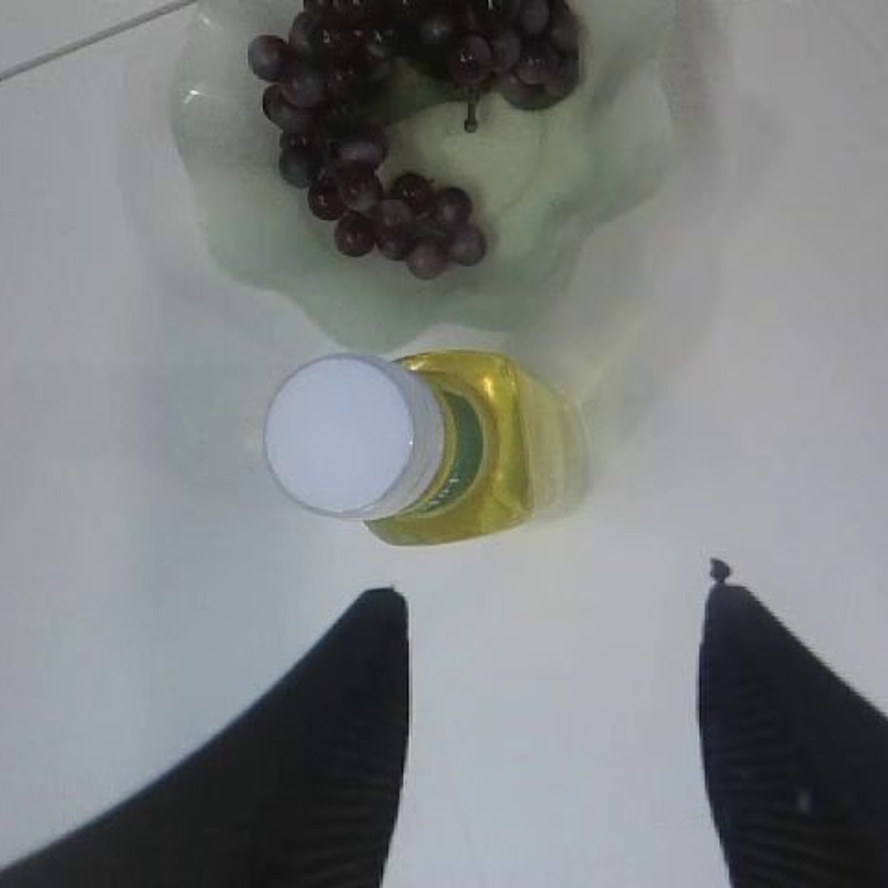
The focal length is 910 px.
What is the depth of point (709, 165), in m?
0.41
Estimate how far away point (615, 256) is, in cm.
41.8
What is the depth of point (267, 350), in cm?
44.9
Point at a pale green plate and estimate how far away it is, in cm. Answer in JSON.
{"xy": [554, 174], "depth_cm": 42.4}
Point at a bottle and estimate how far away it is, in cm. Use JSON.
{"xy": [433, 448], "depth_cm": 22.6}
